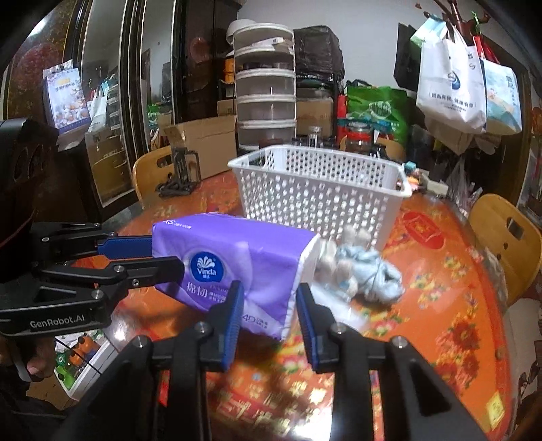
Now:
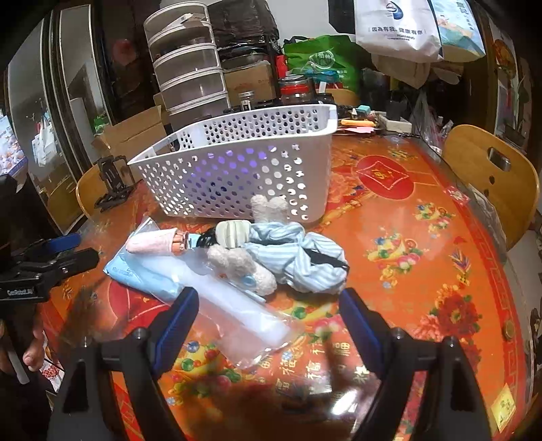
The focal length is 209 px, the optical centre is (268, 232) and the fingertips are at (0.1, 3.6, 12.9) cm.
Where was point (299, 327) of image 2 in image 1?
[369, 324]
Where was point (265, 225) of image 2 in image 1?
[352, 248]
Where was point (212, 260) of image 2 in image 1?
[323, 265]
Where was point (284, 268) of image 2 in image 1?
[367, 280]
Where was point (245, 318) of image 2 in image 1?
[337, 310]
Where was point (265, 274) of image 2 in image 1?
[355, 282]
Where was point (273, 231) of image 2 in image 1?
[361, 253]
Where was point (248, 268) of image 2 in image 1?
[349, 275]
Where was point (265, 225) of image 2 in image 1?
[353, 248]
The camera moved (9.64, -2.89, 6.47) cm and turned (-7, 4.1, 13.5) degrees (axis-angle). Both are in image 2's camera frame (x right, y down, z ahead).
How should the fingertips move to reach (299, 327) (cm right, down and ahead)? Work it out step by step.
Same point in image 1: (369, 324)
Lens distortion: too large to triangulate
Depth ~ 17.3 cm
Right of the camera ~ 2.8 cm
Down from the camera ~ 8.5 cm
Offset = (right, down, depth) - fingertips = (2.8, 8.5, 17.3) - (0.1, 3.6, 12.9) = (2.7, 4.9, 4.4) cm
Between the fingers? no
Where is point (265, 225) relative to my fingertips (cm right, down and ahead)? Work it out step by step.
Same point in image 1: (352, 248)
Lens distortion: too large to triangulate
Depth ~ 20.6 cm
Right of the camera ~ -0.4 cm
Down from the camera ~ -0.8 cm
Offset = (right, down, depth) - fingertips = (-0.4, -0.8, 20.6) - (0.1, 3.6, 12.9) = (-0.5, -4.4, 7.7) cm
Between the fingers? no
